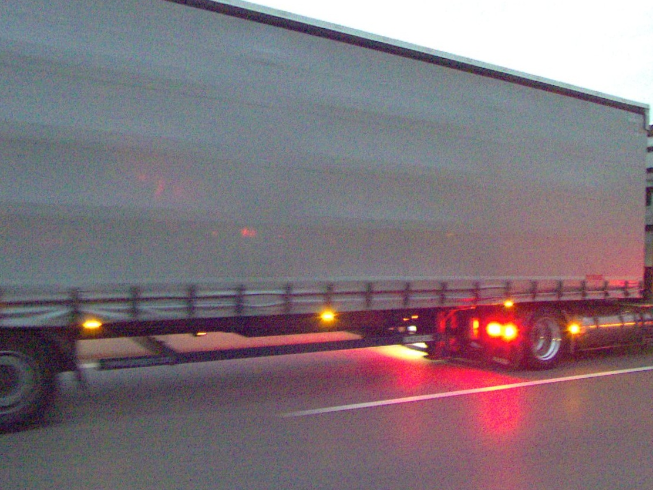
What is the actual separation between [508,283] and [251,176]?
385 centimetres

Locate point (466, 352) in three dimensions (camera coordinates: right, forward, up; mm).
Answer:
(1909, 7768, -1401)

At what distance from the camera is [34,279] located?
5.00 m

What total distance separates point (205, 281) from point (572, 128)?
19.1 ft

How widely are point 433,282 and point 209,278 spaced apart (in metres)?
2.84

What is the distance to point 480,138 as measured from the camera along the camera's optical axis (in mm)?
7503

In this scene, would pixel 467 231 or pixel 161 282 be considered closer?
pixel 161 282

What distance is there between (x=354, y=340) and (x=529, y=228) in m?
2.90

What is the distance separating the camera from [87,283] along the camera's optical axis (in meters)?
5.20

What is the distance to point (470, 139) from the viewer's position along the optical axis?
24.3ft

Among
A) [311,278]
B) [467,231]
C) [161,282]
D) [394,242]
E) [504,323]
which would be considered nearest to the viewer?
[161,282]

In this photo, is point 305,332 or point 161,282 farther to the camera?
point 305,332

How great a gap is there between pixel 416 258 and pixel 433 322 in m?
0.89

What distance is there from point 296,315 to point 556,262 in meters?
4.17

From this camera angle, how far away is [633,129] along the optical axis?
9.44 meters

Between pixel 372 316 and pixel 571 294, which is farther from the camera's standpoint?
pixel 571 294

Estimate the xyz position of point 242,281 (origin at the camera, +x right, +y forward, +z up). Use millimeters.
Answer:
(-853, 5897, -360)

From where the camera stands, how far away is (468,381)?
24.3 feet

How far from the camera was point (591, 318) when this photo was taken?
886 cm

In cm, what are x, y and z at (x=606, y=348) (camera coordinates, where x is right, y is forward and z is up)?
(453, 917, -160)

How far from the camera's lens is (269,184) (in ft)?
20.0

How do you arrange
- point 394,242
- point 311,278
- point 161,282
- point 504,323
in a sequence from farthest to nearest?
point 504,323
point 394,242
point 311,278
point 161,282

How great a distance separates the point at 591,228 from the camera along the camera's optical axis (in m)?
9.19
